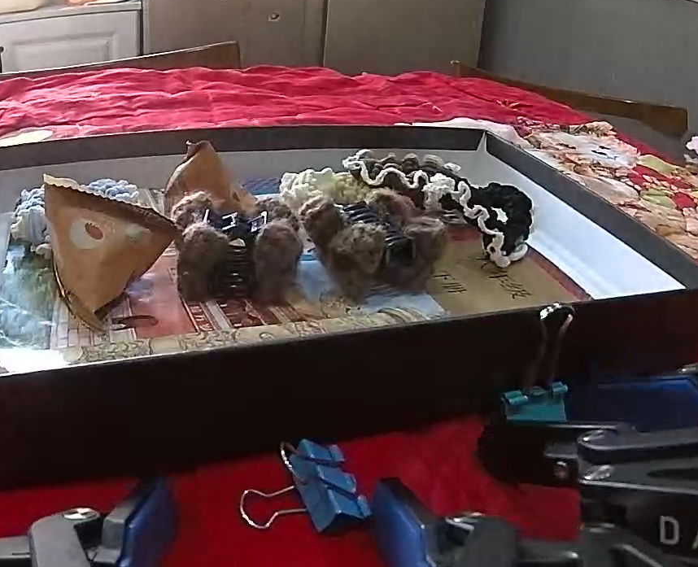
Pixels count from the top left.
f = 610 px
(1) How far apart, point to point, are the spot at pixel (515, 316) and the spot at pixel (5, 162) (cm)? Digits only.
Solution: 27.6
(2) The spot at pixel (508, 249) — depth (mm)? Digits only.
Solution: 290
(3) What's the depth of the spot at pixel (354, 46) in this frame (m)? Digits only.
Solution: 1.517
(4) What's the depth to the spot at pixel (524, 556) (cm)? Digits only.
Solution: 9.1
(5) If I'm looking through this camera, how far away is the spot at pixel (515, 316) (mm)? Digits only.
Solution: 182
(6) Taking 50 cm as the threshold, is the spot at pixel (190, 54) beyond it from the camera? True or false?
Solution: true
